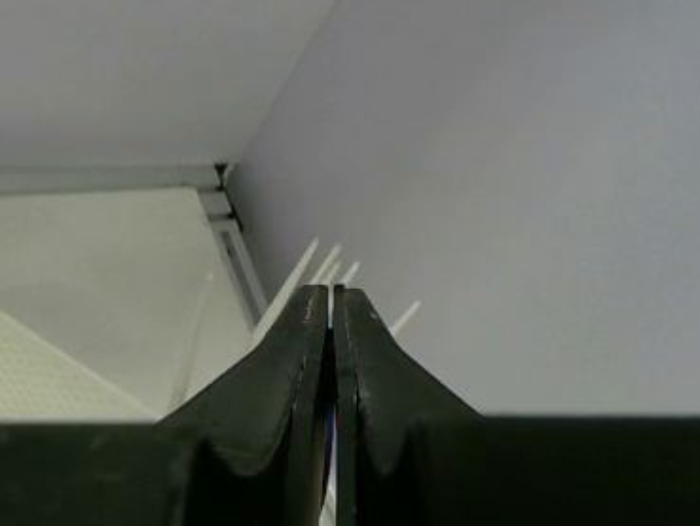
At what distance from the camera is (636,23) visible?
36.9 cm

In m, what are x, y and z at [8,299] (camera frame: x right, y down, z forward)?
(-0.223, 0.023, 0.482)

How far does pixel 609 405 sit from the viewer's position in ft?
1.331

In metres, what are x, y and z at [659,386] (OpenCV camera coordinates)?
(0.154, 0.061, 0.384)

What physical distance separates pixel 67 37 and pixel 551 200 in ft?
1.050

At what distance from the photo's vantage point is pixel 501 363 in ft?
1.508

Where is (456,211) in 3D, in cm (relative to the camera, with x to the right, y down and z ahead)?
(6.7, -3.3, 47.4)

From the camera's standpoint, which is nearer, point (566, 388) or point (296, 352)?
point (296, 352)

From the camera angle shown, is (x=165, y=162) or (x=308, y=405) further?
(x=165, y=162)

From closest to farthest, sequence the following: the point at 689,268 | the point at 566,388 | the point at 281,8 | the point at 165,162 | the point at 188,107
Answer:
the point at 689,268
the point at 566,388
the point at 281,8
the point at 188,107
the point at 165,162

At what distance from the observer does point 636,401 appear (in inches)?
15.51

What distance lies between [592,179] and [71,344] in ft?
1.108

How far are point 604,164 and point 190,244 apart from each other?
12.63 inches

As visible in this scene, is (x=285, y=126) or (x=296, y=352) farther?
(x=285, y=126)

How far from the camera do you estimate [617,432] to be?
0.116 ft

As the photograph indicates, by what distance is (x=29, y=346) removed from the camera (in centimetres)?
37.8

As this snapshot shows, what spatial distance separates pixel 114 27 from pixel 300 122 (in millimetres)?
166

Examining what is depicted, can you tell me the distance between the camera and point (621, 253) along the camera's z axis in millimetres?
391

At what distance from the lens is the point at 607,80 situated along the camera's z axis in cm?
38.4

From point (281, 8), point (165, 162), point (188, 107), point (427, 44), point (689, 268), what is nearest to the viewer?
point (689, 268)

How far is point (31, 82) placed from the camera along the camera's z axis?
1.599ft

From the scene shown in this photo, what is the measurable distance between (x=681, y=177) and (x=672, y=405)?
4.44 inches

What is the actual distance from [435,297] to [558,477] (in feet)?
1.523
